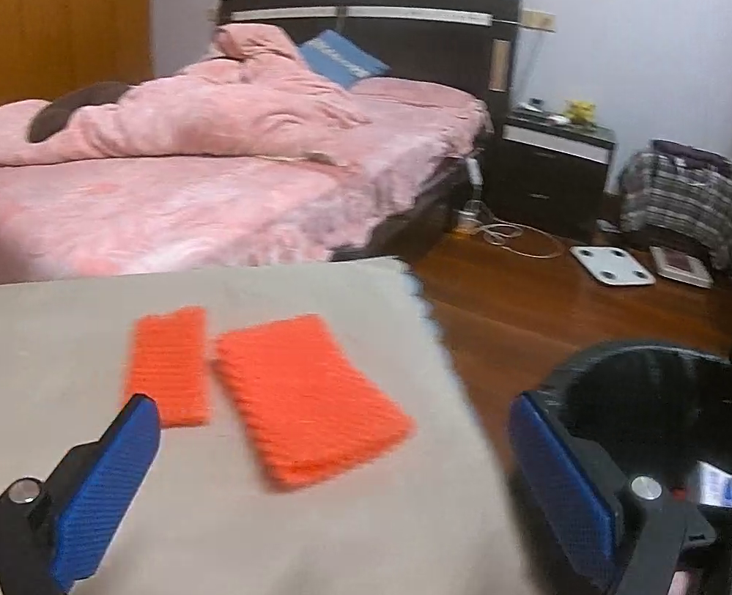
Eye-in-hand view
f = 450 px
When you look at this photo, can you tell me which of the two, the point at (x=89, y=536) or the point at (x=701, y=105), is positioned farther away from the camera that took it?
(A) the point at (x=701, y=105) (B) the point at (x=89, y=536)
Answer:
A
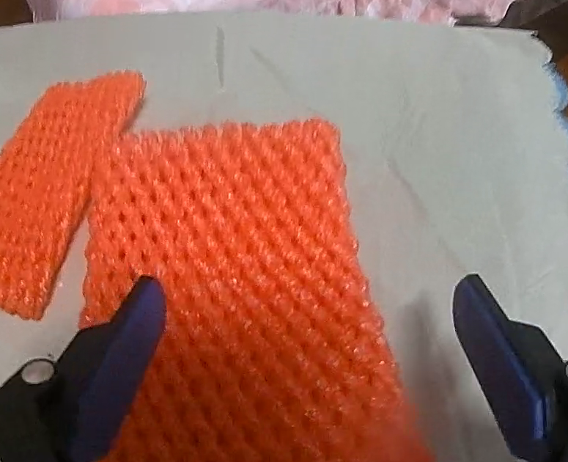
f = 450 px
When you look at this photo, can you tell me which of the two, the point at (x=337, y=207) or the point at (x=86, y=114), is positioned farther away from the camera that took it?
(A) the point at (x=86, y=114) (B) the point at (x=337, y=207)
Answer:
A
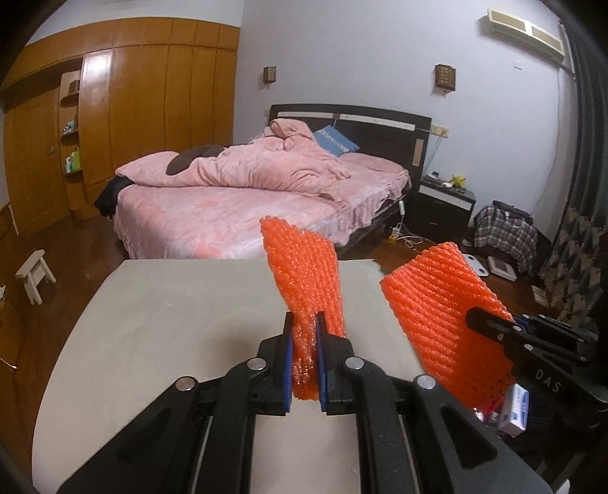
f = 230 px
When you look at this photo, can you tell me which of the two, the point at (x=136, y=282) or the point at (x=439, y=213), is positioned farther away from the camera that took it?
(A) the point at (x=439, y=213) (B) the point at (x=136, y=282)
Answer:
A
